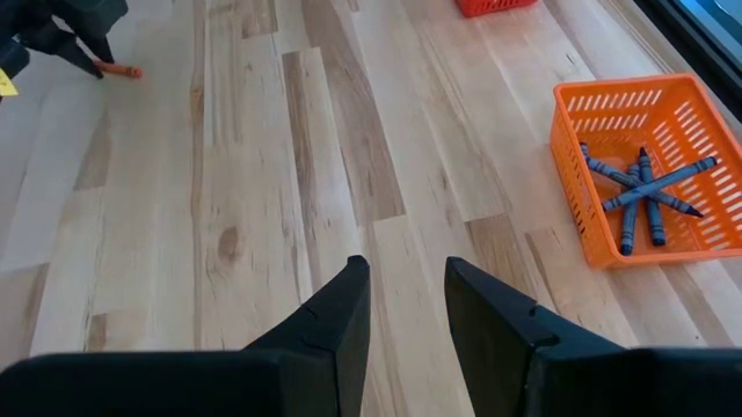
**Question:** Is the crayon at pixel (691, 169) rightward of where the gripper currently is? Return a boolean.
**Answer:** True

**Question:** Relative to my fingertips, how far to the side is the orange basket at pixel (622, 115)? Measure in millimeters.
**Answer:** Right 198 millimeters

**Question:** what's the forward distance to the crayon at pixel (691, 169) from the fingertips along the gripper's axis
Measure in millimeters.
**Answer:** Roughly 176 millimeters

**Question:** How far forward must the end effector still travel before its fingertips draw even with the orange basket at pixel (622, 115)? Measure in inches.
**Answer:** Roughly 9.2 inches

